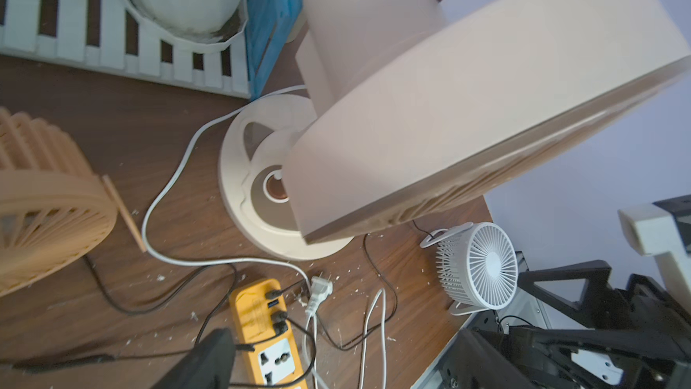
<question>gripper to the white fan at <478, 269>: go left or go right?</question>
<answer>Right</answer>
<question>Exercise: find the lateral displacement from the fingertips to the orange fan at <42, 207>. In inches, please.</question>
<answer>Left: 6.2 in</answer>
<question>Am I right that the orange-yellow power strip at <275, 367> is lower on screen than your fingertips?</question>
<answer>Yes</answer>
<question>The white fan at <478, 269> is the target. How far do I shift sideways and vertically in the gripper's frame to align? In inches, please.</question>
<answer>Right: 7.9 in and down: 7.6 in</answer>
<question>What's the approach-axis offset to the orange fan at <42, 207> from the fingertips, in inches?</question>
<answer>2.2 in</answer>
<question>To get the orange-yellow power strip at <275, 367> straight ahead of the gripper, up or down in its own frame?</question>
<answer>Down</answer>
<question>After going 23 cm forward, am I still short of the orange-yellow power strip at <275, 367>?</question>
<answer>No</answer>
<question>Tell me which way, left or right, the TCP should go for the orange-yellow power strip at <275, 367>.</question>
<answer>Left</answer>
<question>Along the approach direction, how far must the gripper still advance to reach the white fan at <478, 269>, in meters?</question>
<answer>0.228 m</answer>
